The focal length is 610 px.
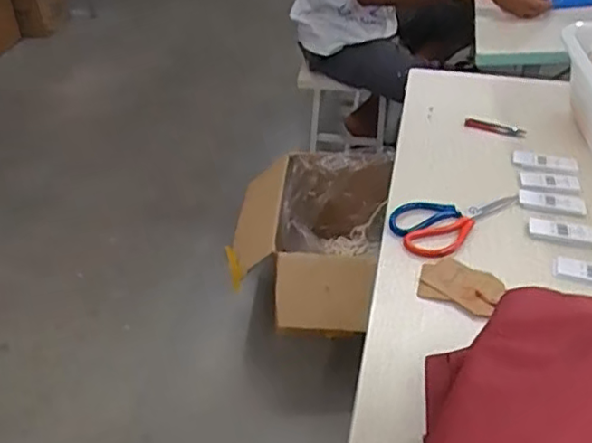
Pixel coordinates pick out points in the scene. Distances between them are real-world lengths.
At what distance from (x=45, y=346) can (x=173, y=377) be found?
35.7 cm

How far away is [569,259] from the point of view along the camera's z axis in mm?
776

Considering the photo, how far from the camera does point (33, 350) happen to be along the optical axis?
166.0cm

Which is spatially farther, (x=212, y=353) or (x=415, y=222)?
(x=212, y=353)

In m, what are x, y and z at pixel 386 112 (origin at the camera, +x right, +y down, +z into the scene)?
(0.273, -0.330, 1.837)

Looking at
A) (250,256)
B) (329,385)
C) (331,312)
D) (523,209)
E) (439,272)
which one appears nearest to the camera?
(439,272)

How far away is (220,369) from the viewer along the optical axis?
66.45 inches

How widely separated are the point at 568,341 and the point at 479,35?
1018 mm

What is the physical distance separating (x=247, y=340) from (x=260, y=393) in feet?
0.49

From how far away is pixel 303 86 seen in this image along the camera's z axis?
1.75 meters

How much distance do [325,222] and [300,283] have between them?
407 millimetres

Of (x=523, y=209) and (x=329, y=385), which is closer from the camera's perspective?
(x=523, y=209)

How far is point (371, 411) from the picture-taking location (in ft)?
2.04

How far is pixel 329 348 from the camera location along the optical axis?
1.60 m

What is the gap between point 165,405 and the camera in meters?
1.66

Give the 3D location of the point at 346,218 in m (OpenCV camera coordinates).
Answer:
(0.150, -0.009, 1.814)

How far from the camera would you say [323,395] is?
5.318 feet

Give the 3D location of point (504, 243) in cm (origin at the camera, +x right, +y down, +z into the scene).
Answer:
(27.5, 2.9, 79.9)

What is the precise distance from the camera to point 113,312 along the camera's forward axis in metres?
1.72

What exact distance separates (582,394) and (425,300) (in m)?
0.30

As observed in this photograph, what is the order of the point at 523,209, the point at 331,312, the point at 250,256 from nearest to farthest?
the point at 523,209
the point at 331,312
the point at 250,256

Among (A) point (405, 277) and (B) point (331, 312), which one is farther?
(B) point (331, 312)

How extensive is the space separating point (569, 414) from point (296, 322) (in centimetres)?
102.6
